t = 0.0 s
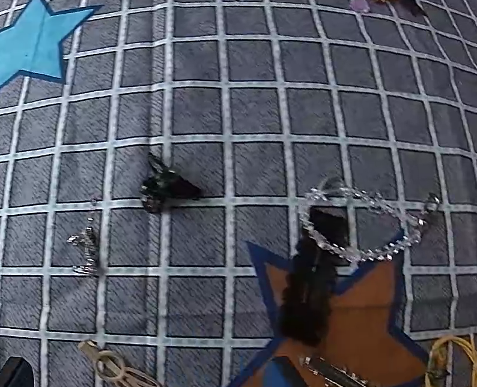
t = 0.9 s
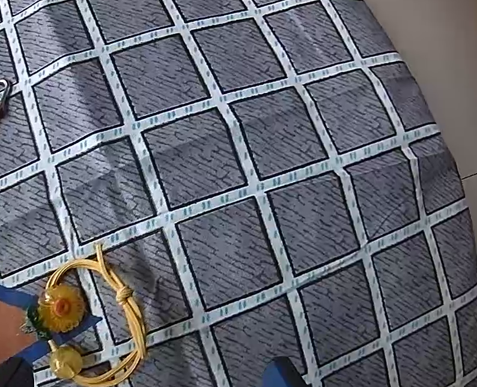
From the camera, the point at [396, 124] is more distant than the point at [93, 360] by 4.0 cm.
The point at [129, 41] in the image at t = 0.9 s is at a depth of 15.8 cm.
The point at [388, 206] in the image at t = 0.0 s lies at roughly 23.3 cm from the camera.
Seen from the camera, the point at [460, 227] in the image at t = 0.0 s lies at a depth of 23.4 cm.
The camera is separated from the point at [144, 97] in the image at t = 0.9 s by 15.4 cm.
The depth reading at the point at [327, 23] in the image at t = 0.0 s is 28.1 cm.
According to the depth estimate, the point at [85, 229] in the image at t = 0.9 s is 13.9 cm from the camera.
